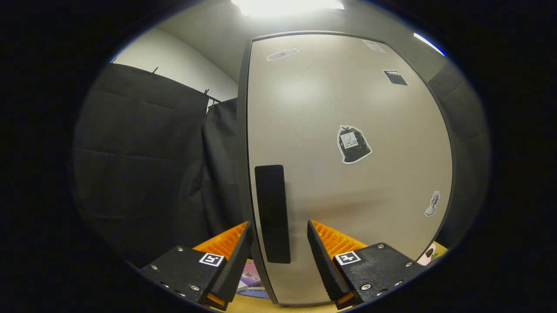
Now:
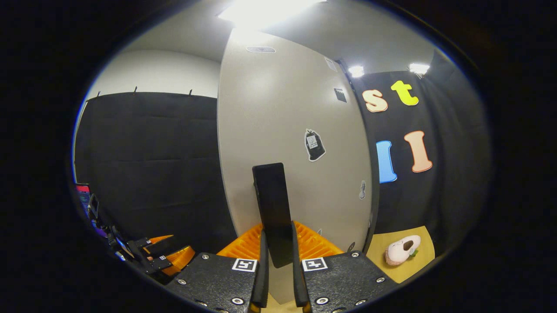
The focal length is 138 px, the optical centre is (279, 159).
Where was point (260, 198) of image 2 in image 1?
moved
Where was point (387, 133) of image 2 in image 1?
hidden
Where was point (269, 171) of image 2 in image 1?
moved
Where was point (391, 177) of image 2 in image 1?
hidden
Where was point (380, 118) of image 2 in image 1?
hidden
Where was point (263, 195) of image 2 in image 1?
moved
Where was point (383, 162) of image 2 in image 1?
hidden
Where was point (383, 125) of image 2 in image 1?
hidden
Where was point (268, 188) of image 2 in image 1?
moved
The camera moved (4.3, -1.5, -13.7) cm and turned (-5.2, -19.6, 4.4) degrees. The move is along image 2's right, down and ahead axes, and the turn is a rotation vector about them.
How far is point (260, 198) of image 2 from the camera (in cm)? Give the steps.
Match in image 1: it moved, so can't triangulate
Estimated depth ≈ 12.1 cm
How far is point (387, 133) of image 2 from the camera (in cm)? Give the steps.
Match in image 1: hidden, so can't triangulate
Estimated depth ≈ 66.3 cm
